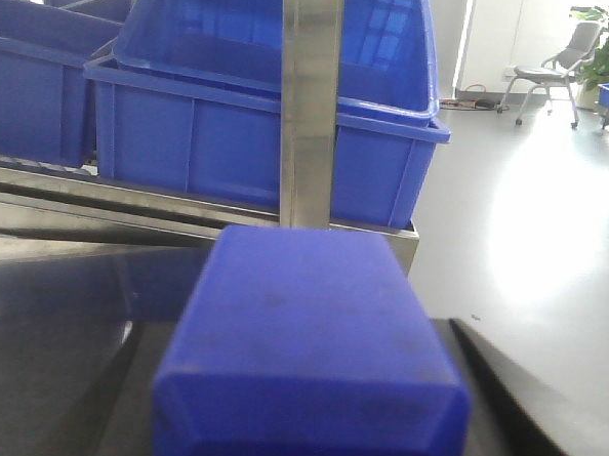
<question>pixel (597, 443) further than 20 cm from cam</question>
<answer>No.</answer>
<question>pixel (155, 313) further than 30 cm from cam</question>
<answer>Yes.</answer>
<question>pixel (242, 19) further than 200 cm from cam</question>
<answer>No.</answer>
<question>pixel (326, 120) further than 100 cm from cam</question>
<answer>No.</answer>
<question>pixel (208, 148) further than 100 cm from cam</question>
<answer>No.</answer>
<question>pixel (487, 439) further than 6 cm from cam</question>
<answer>Yes.</answer>
